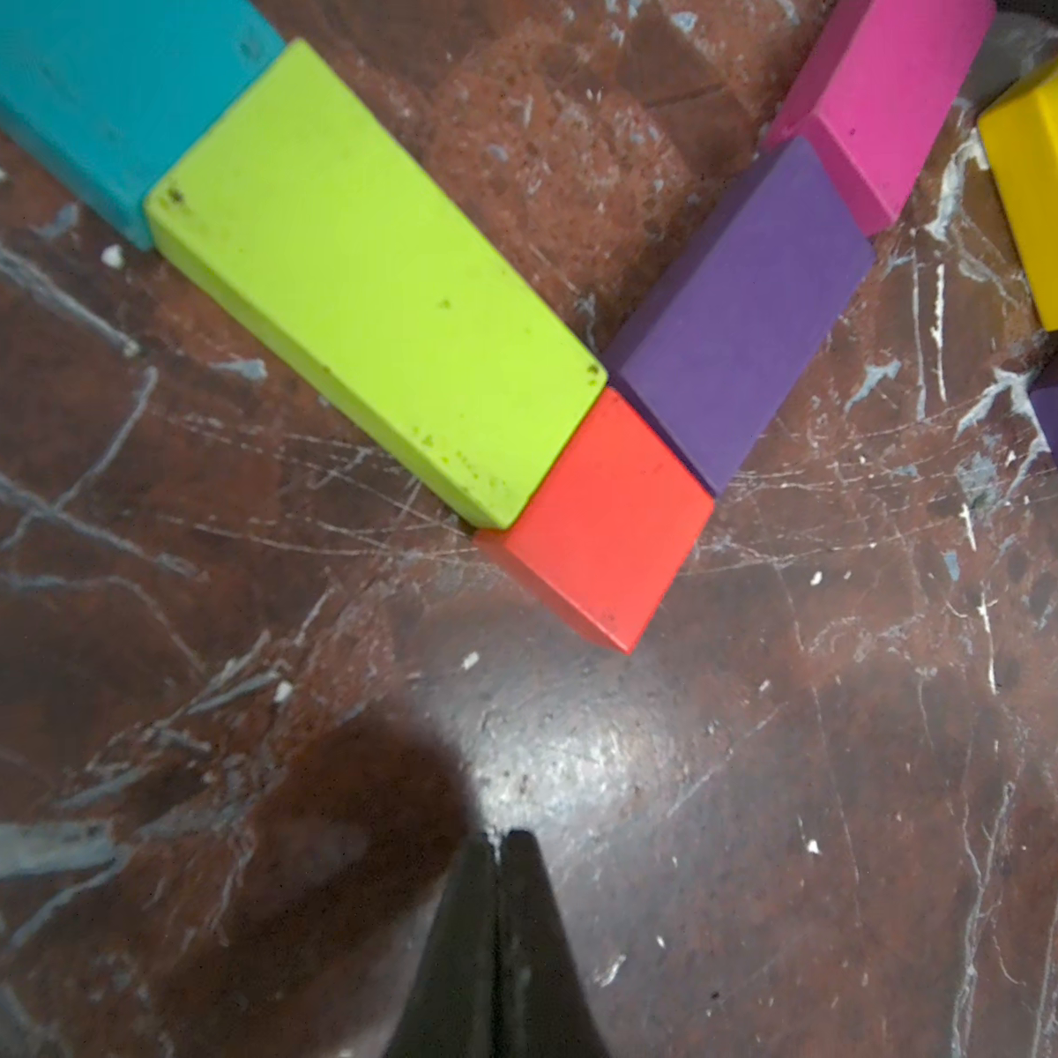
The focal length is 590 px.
**Question:** How far back from the lens is the lime green block @ (382, 284)? Roughly is fine.
**Answer:** 8 cm

**Question:** The purple block @ (748, 310) is how far from the camera? Roughly is fine.
**Answer:** 11 cm

**Question:** Wider than 1 cm? I mean the red cube.
**Answer:** Yep

**Question:** Which has the larger distance to the camera, the magenta block @ (884, 90) or the red cube?
**Answer:** The magenta block

**Question:** Measure the teal block @ (86, 90) to the purple block @ (748, 310), straight line. Roughly is fine.
**Answer:** 10 cm

